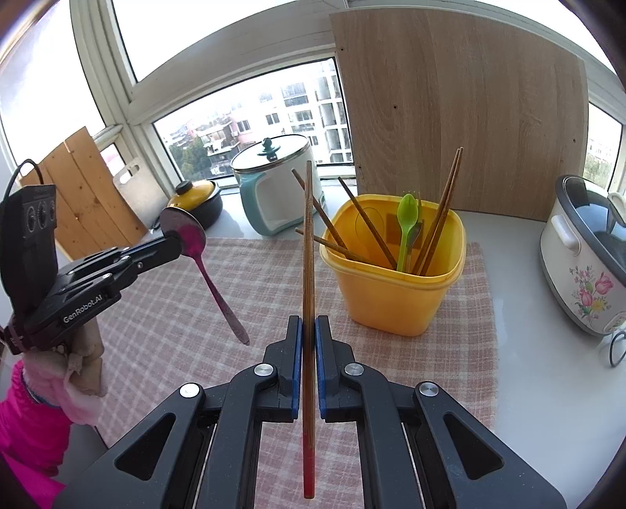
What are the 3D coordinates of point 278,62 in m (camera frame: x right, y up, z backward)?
(-0.064, 0.425, -0.385)

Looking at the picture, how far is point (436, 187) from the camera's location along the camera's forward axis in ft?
1.366

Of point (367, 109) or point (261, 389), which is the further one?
point (367, 109)

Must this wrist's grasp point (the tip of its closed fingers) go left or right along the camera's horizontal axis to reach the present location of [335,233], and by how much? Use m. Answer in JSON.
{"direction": "right", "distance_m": 0.027}

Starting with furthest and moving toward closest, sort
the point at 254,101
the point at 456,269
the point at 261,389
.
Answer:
the point at 254,101, the point at 456,269, the point at 261,389

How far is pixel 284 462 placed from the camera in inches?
8.30

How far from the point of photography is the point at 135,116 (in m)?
0.518

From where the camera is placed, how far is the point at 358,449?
8.15 inches

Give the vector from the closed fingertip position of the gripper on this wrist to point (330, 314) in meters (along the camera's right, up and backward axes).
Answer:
(0.030, -0.042, -0.213)

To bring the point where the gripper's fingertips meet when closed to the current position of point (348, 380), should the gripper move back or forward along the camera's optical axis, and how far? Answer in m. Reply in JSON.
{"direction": "back", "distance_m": 0.055}

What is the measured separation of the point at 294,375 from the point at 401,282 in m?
0.142

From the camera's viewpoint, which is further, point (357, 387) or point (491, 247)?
point (491, 247)

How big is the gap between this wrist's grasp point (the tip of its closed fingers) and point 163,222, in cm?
14.0

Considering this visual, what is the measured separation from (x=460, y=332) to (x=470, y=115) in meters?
0.367

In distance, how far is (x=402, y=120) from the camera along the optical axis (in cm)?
35.8

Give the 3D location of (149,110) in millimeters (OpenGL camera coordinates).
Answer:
(-478, 450, -500)

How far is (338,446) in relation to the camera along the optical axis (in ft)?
0.704

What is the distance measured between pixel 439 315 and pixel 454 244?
12.2 centimetres

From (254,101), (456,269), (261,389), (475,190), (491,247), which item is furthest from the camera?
(254,101)

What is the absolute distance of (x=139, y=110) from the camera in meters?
0.500

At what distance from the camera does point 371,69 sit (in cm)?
31.3

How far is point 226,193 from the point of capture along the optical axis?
2.290ft

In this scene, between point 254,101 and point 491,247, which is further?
point 254,101

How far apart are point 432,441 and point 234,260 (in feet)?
1.527

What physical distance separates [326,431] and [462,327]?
0.222m

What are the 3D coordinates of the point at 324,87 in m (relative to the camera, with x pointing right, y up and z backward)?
(0.037, 0.399, -0.452)

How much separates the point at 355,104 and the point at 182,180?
27.22 inches
